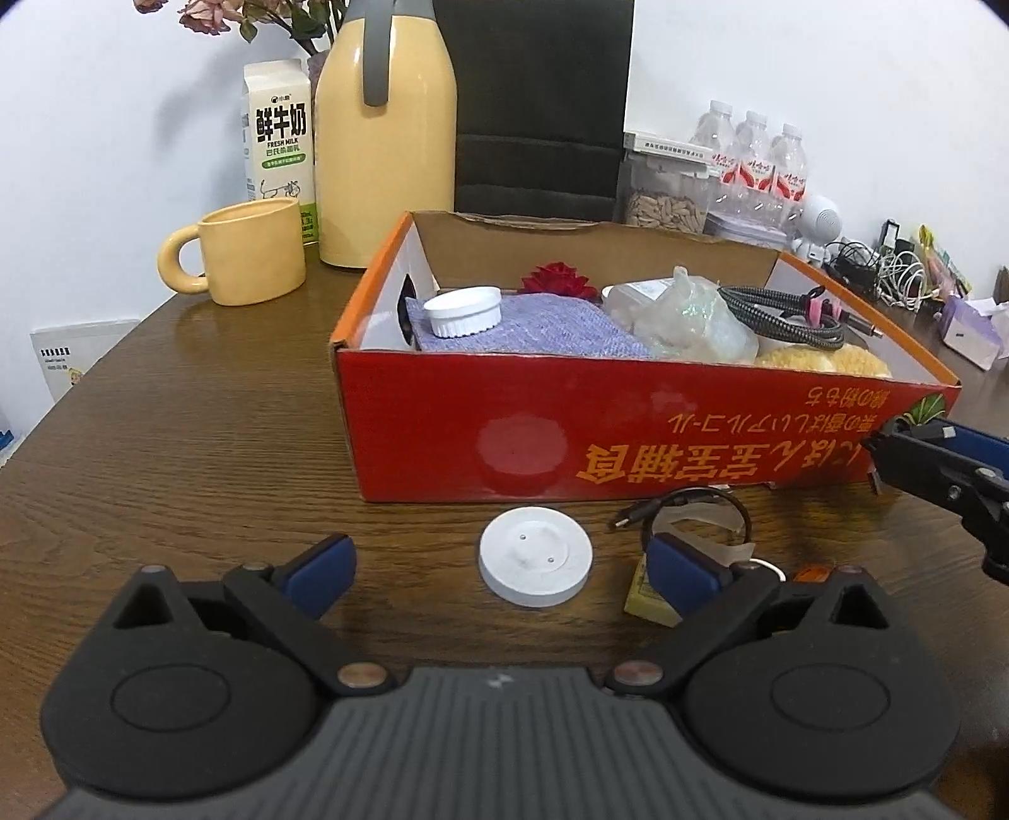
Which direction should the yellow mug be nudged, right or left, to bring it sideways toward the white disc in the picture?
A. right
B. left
A.
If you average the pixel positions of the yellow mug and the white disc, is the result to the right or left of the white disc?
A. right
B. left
B.
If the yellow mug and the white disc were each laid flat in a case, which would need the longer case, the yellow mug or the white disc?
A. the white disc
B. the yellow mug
B.
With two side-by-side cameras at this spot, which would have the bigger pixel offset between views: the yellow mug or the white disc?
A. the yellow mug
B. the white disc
B.
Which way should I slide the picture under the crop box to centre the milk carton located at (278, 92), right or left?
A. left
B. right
B.
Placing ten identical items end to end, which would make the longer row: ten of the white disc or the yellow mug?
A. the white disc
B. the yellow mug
B.
